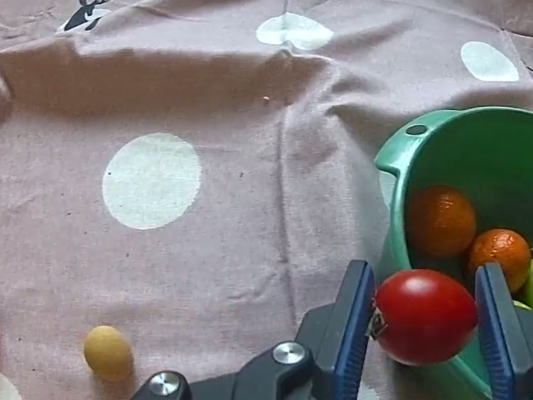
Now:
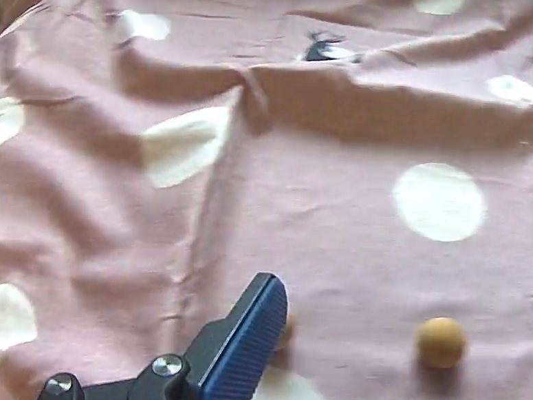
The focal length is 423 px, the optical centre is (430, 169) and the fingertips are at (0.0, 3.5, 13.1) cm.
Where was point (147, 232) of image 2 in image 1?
out of view
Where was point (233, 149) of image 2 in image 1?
out of view
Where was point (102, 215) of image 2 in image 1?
out of view
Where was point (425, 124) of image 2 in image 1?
[153, 89]
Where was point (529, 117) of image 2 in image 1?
[275, 66]
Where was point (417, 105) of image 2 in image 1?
[141, 68]
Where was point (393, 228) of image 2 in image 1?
[95, 216]
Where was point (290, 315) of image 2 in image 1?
out of view
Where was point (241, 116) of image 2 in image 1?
out of view
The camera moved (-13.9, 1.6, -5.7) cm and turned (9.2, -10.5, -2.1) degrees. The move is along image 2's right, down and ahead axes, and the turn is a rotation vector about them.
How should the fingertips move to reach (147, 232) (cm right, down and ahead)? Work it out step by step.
Match in image 1: out of view, so can't triangulate
Depth ≈ 19.6 cm
Right of the camera ≈ -15.8 cm
Down from the camera ≈ 3.5 cm
Offset = (right, down, depth) - fingertips = (-15.8, 3.5, 19.6) - (0.0, 3.5, 13.1) = (-15.8, 0.0, 6.5) cm
Is that point where the fingertips would close? no
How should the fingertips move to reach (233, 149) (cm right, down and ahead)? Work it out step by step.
Match in image 1: out of view, so can't triangulate
Depth ≈ 25.6 cm
Right of the camera ≈ -12.9 cm
Down from the camera ≈ -1.3 cm
Offset = (right, down, depth) - fingertips = (-12.9, -1.3, 25.6) - (0.0, 3.5, 13.1) = (-12.9, -4.8, 12.5) cm
Is that point where the fingertips would close? no
